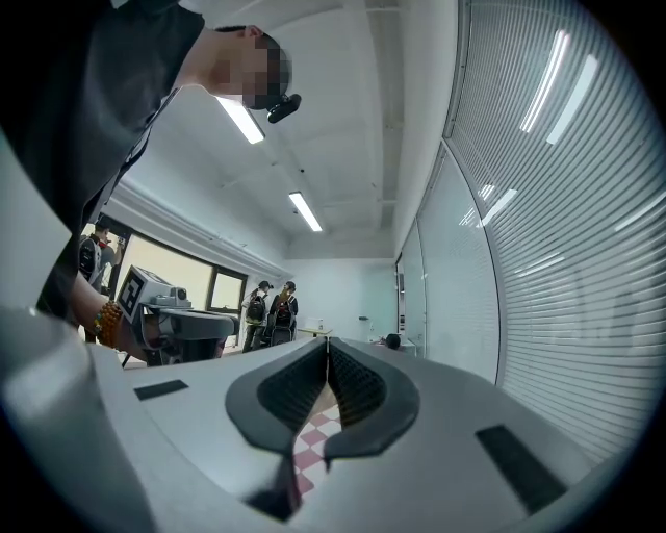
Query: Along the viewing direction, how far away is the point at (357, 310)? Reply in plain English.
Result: The camera's distance to the point at (357, 310) comes out to 390 centimeters.
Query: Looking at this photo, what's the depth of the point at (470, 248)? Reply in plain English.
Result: Relative to the camera, the point at (470, 248) sits at a depth of 80 centimeters.
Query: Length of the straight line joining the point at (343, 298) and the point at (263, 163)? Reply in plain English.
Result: The actual distance between the point at (343, 298) and the point at (263, 163) is close to 354 centimeters.
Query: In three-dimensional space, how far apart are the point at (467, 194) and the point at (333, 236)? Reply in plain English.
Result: The 3D distance between the point at (467, 194) and the point at (333, 236) comes to 406 centimeters.
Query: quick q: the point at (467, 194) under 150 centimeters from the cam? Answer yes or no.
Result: yes
